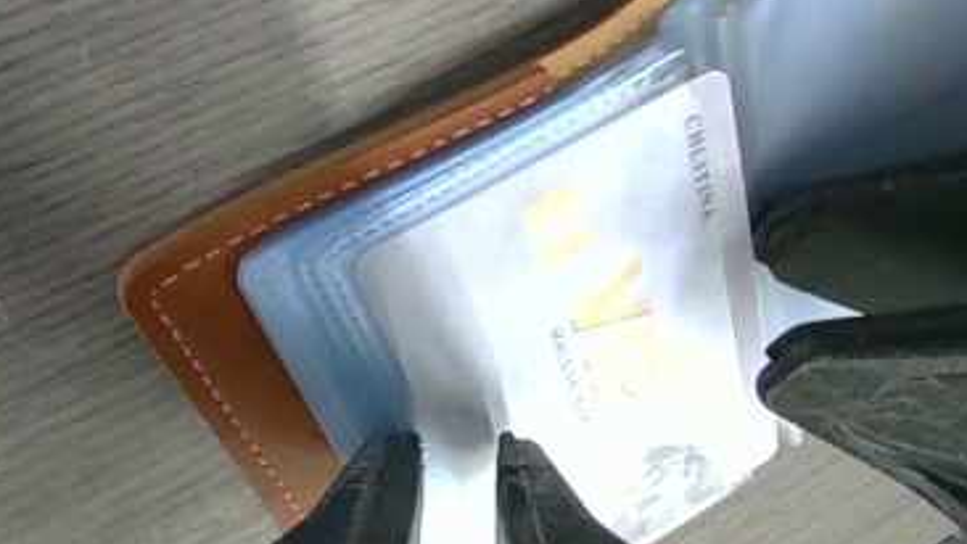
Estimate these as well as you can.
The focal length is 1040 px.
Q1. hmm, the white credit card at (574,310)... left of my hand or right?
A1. right

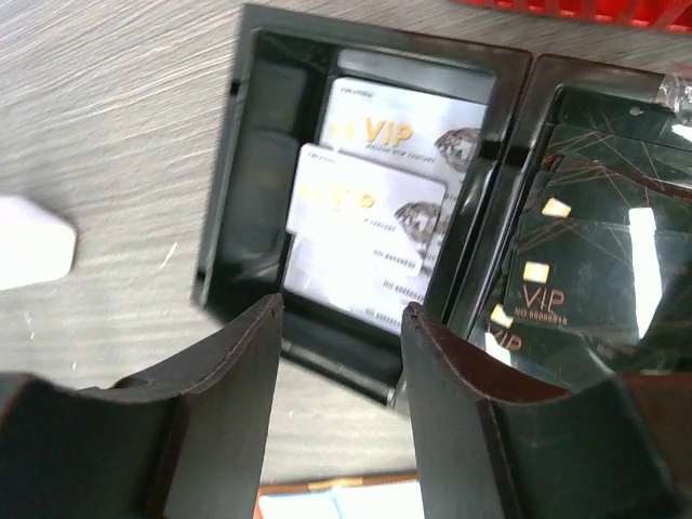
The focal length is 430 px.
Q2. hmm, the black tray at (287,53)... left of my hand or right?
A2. left

